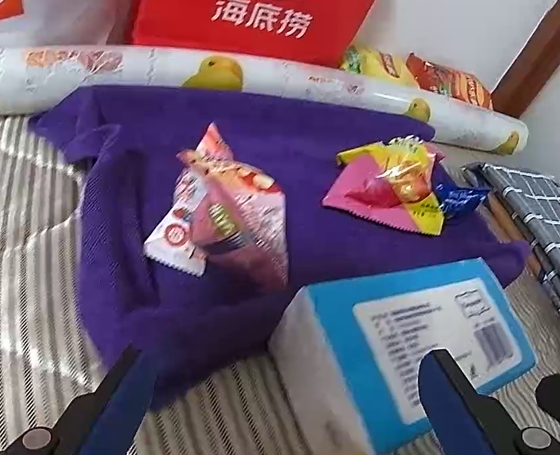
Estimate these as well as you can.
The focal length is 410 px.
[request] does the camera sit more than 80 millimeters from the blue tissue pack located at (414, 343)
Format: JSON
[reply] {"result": true}
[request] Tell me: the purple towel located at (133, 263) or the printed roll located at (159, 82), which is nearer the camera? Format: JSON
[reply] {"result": "purple towel"}
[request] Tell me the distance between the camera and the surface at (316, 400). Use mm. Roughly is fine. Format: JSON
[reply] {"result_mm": 187}
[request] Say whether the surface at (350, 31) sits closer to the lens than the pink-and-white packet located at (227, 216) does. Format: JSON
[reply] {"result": false}
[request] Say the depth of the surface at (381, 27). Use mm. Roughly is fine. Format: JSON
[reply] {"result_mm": 545}
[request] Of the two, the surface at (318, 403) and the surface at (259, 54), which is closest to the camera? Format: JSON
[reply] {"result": "surface at (318, 403)"}
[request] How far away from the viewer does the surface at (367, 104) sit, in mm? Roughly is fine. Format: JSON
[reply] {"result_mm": 416}
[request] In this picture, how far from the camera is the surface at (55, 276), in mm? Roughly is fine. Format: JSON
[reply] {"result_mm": 212}
